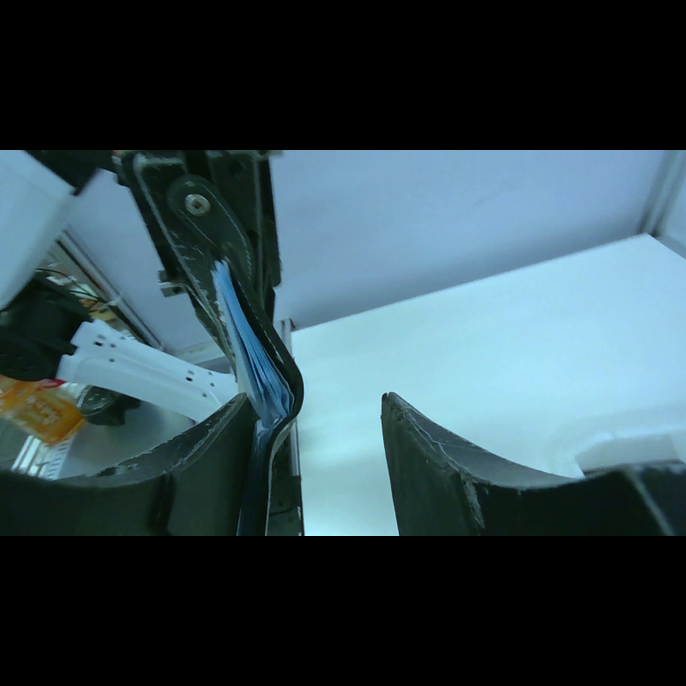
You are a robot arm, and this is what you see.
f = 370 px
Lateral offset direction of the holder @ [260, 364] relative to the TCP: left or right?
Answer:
left
